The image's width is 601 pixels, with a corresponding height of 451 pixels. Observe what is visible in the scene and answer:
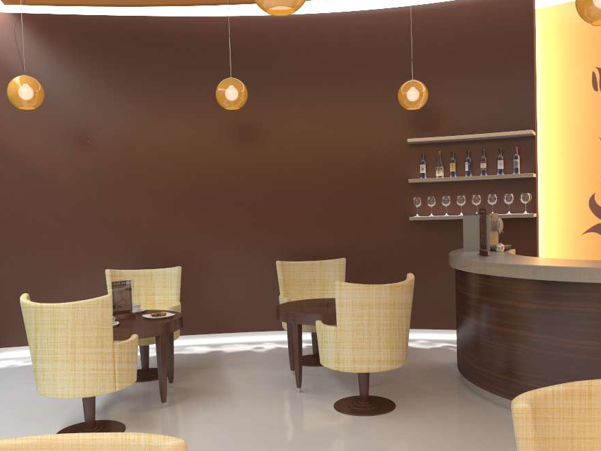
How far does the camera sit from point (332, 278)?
6385 mm

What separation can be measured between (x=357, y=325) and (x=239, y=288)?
3.11m

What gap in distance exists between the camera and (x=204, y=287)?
282 inches

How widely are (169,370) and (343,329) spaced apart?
1.86 metres

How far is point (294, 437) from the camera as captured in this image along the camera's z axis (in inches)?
160

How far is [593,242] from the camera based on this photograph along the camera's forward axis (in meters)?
6.92

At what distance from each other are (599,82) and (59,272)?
21.2 ft

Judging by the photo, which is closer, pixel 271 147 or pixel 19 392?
pixel 19 392

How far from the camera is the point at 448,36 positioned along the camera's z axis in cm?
684

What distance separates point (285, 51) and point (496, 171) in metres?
2.77

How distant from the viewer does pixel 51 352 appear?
3.94m

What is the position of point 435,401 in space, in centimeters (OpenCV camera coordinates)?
(106, 138, 473)

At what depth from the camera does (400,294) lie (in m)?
4.36

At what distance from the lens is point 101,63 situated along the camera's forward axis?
695 cm

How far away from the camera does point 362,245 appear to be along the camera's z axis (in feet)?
23.4

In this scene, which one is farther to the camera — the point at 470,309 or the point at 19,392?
the point at 19,392

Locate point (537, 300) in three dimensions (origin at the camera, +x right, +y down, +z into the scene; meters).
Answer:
(1.65, 0.52, 4.20)

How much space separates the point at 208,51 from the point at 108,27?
3.72 feet

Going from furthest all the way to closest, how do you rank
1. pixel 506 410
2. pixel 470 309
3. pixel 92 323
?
pixel 470 309
pixel 506 410
pixel 92 323

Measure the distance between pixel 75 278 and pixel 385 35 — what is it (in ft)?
14.8

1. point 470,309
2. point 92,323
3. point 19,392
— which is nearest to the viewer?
point 92,323

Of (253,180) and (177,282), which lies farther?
(253,180)

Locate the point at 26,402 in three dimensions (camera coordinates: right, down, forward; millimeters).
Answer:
(-2292, 1481, 5075)
